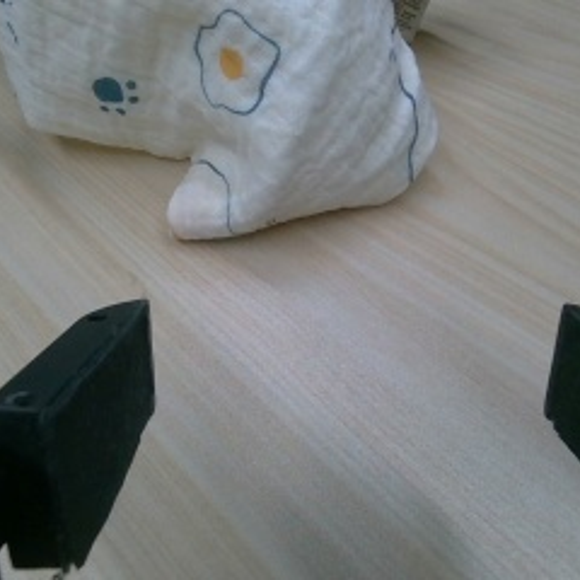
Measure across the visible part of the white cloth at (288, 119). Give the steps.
Actual size ≈ 14.9 cm
Edge pixels: (27, 119), (433, 119)
Apparent size = 433 - 27 = 406 px
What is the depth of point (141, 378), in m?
0.09
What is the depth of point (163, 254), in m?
0.18
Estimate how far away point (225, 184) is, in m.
0.18
